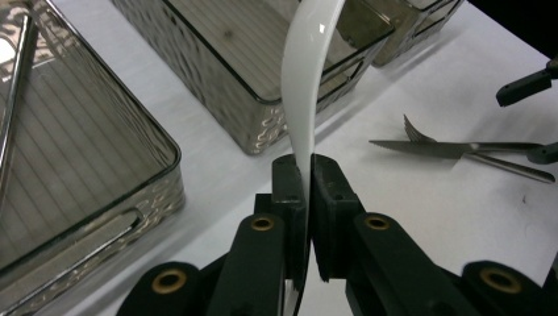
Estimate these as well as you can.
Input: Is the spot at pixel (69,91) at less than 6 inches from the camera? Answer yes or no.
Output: No.
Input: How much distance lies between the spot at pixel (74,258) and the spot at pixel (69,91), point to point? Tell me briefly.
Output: Close to 6 inches.
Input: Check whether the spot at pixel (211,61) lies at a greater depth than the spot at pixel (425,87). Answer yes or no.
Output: No.
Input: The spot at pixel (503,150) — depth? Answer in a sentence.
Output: The spot at pixel (503,150) sits about 12 inches away.
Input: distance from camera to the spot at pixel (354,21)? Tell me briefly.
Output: Approximately 11 inches.
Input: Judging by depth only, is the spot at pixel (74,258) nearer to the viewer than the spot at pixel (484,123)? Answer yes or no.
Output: Yes.
